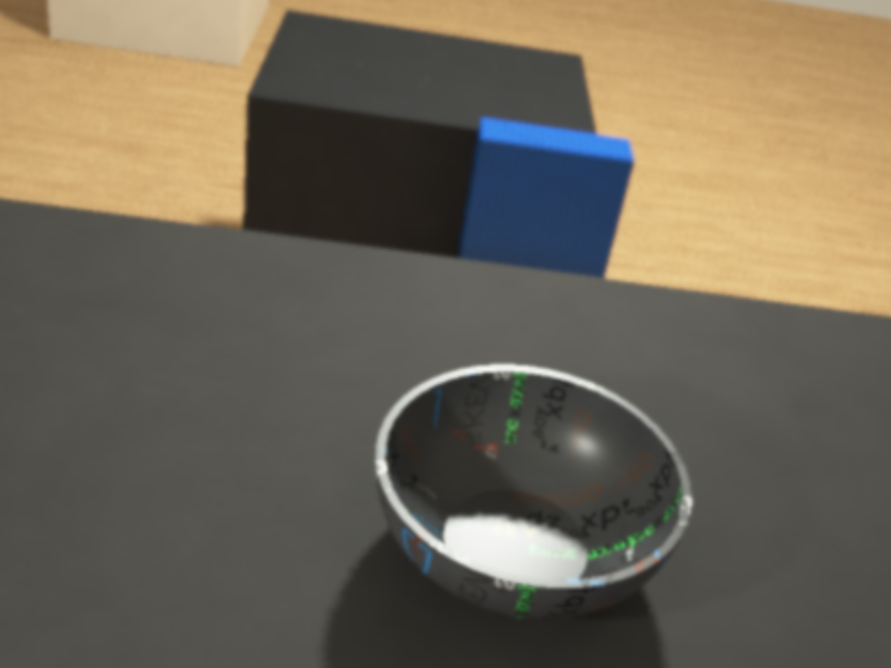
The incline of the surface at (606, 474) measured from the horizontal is 48 degrees.
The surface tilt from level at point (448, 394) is 82 degrees.
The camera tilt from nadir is 55 degrees.
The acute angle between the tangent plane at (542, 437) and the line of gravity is 40 degrees.
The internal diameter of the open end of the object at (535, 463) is 14 centimetres.
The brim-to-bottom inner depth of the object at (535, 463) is 5 centimetres.
